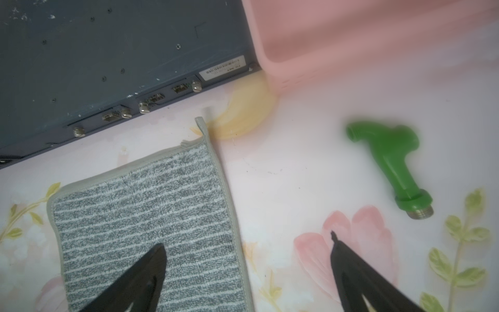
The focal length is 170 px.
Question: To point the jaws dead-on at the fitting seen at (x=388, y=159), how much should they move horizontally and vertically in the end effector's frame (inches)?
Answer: right by 5.6 in, up by 0.2 in

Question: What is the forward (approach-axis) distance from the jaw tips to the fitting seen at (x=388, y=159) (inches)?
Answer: 3.7 in

